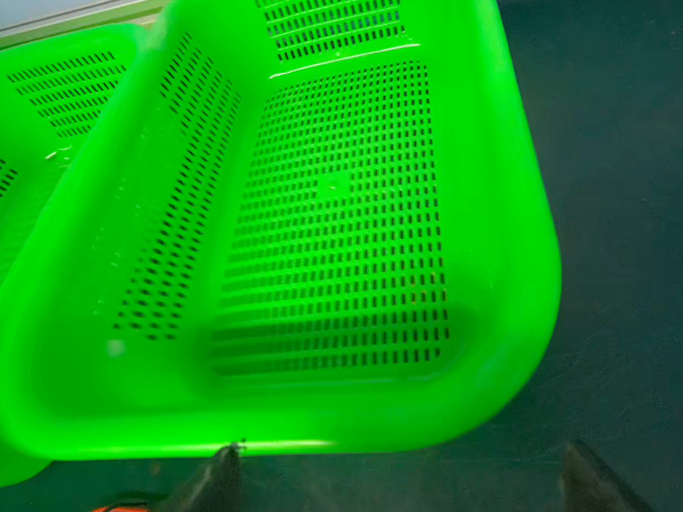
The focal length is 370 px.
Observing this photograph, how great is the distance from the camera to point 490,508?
18.4cm

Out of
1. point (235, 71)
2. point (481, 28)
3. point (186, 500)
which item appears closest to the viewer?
point (186, 500)

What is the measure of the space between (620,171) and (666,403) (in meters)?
0.151

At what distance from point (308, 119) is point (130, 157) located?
0.513ft

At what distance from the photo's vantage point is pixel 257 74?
393 mm

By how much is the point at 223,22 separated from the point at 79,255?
0.803 ft

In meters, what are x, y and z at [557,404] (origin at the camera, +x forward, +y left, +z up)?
(0.194, -0.124, -0.079)

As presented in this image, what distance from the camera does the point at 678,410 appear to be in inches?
6.82

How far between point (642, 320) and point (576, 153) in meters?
0.127

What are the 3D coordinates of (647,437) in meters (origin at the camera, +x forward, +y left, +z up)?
(0.173, -0.161, -0.089)

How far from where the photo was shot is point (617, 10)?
1.048 ft

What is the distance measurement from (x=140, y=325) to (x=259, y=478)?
11.5 centimetres

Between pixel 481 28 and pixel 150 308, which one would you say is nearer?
pixel 481 28

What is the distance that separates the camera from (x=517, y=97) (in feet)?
0.580

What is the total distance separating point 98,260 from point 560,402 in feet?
0.913

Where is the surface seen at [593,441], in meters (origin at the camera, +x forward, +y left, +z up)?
(0.181, -0.136, -0.093)

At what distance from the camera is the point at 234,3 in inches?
14.07

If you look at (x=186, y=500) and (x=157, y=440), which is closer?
(x=186, y=500)

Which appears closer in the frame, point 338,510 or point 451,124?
point 338,510

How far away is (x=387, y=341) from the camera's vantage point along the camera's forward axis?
23.6 cm

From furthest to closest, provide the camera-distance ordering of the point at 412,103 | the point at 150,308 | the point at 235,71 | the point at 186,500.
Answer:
the point at 235,71, the point at 412,103, the point at 150,308, the point at 186,500

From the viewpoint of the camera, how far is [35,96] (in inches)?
17.39

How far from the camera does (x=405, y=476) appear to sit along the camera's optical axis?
0.205 m
